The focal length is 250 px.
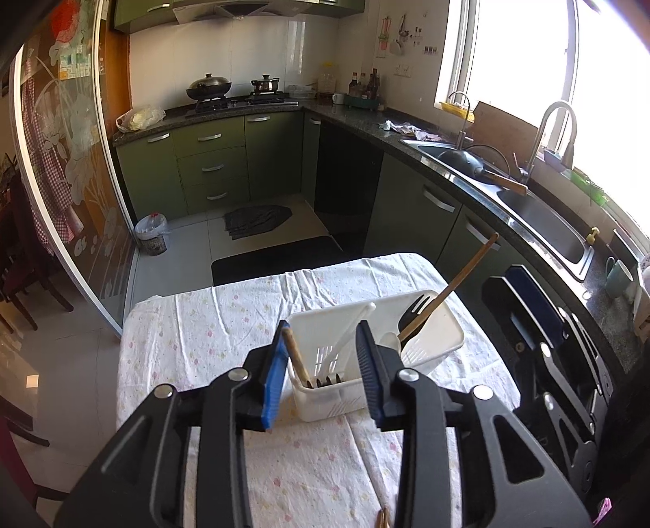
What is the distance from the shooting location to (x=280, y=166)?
1.674 metres

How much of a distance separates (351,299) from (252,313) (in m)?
0.159

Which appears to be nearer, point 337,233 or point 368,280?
point 368,280

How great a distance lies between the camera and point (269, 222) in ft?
5.736

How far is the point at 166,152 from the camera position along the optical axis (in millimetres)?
1229

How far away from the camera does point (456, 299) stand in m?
0.413

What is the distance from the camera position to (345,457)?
22.8 cm

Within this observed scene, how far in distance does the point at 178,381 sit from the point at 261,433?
0.132m

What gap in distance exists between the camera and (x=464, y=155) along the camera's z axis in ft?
2.530

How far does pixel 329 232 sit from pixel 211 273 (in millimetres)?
778

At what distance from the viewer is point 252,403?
0.067 m

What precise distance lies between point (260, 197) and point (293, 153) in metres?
0.416

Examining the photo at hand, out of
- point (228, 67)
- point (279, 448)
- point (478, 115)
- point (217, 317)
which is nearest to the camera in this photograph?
point (279, 448)

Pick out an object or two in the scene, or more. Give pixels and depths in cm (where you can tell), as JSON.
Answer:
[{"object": "glass sliding door", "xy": [69, 163]}, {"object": "wooden stick", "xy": [295, 358]}, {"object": "sink", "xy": [540, 219]}, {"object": "black fork", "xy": [410, 312]}, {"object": "cloth-covered table", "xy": [202, 325], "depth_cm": 34.2}, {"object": "white utensil basket", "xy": [337, 390], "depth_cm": 15.4}]

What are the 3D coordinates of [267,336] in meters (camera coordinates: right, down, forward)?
(-0.078, 0.099, 0.341)

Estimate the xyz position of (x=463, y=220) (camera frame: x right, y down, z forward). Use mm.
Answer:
(404, -134, 627)

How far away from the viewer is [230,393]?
6.6cm

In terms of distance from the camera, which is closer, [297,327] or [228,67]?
[297,327]
